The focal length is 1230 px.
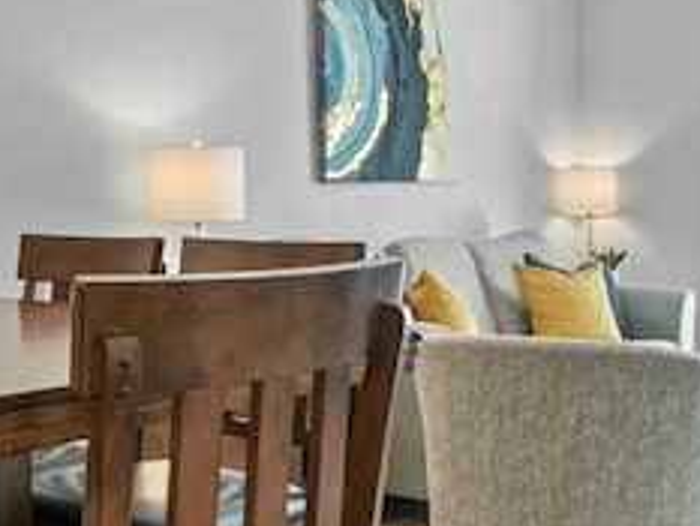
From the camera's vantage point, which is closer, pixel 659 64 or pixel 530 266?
pixel 530 266

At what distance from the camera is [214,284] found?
1219 millimetres

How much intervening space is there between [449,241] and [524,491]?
246cm

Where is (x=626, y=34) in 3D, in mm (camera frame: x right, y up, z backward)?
(1528, 1263, -6629)

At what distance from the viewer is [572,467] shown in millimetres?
2776

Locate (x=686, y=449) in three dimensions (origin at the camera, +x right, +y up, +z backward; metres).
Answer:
(0.76, -0.42, -2.74)

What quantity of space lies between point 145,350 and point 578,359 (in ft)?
5.56

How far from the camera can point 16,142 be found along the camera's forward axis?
3972 millimetres

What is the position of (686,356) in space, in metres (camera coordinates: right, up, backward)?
(0.75, -0.21, -2.69)

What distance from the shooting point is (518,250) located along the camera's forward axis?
18.5 feet

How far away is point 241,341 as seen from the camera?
1247 millimetres

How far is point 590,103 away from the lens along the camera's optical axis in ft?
22.3

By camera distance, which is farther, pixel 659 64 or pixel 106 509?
pixel 659 64

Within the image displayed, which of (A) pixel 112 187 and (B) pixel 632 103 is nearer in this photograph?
(A) pixel 112 187

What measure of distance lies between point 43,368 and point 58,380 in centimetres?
10

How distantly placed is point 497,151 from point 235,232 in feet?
5.93

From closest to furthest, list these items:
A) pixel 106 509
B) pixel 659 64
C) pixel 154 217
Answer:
pixel 106 509, pixel 154 217, pixel 659 64

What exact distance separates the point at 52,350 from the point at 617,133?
535 cm

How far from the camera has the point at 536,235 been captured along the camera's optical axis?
19.6ft

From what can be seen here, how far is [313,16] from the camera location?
5.01 meters

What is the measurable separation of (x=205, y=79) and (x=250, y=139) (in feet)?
1.04

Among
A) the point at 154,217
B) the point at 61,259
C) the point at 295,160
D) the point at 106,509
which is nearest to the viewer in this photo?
the point at 106,509

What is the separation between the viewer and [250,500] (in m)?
1.35
